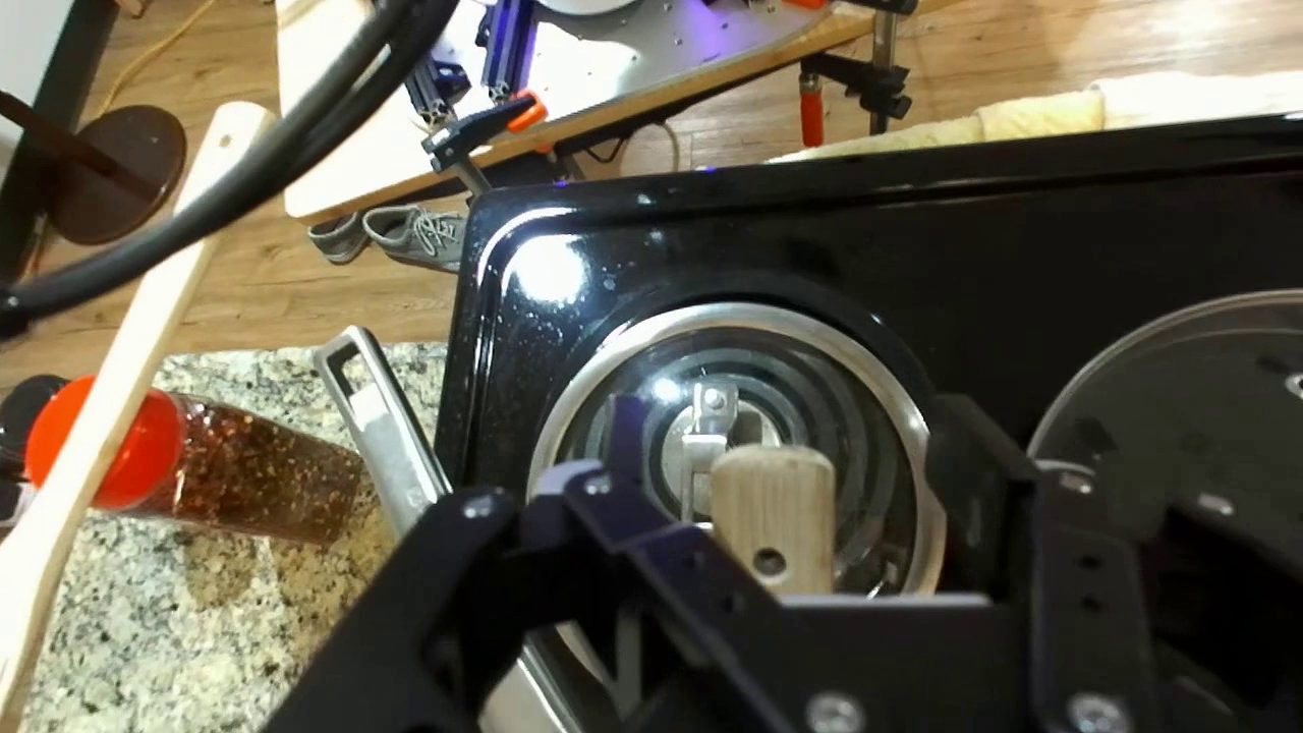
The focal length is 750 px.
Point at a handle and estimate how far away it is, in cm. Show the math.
Position in the image: (373, 405)
Edges: (356, 441), (412, 413)
Size in the image = sqrt((412 - 356)^2 + (441 - 413)^2) = 63 px
True size ≈ 2.1 cm
Depth = focal length * true size / size in the image = 750 * 2.1 / 63 = 25.0 cm
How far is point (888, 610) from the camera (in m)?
0.098
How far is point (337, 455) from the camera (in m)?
0.416
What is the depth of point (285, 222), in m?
1.656
